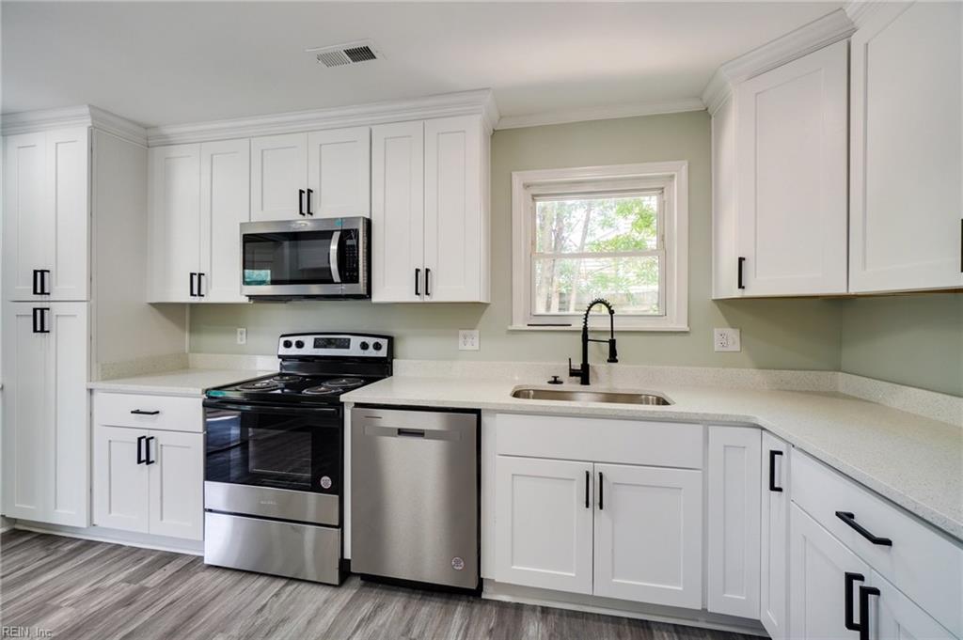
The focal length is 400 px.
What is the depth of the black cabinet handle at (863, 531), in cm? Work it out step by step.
Endpoints: (836, 510), (889, 547)
Actual size ≈ 15.9 cm
Apparent size = sqrt((889 - 836)^2 + (547 - 510)^2) = 65 px
Distance = focal length * actual size / apparent size = 400 * 15.9 / 65 = 97.8 cm
